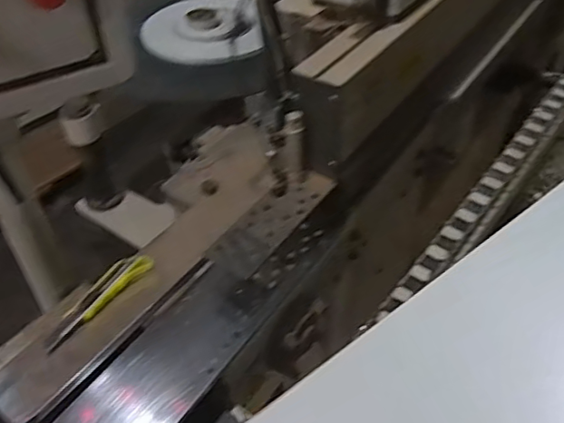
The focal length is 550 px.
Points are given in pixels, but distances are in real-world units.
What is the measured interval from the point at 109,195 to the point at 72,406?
2.495ft

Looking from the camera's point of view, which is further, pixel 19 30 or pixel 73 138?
pixel 73 138

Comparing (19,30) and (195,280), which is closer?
(19,30)

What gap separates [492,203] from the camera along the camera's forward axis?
3.035 ft

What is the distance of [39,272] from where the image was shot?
0.849 meters

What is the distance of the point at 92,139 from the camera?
1.222m

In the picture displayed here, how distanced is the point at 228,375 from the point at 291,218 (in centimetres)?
24.0

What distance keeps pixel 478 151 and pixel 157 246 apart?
1024 millimetres

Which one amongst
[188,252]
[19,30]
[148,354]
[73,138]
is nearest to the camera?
[19,30]

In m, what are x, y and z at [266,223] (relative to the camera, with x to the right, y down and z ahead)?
(-0.023, 0.017, 0.790)

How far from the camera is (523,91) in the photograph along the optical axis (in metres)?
1.691

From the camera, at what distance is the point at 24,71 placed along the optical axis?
0.612 meters

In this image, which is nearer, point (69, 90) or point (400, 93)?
point (69, 90)

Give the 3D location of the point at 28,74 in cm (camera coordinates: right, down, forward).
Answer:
(-29.7, -15.9, 61.8)

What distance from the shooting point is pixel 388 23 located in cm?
84.4

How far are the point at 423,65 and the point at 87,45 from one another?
1.885ft

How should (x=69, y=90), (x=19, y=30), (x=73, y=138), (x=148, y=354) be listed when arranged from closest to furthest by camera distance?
(x=19, y=30), (x=69, y=90), (x=148, y=354), (x=73, y=138)

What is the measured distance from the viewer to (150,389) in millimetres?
732

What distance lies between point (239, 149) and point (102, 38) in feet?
1.269

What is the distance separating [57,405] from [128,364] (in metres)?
0.096

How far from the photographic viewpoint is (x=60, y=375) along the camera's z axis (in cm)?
70.4

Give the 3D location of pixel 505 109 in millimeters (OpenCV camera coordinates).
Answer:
(669, -307, 1652)

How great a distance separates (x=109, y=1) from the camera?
61.5 cm
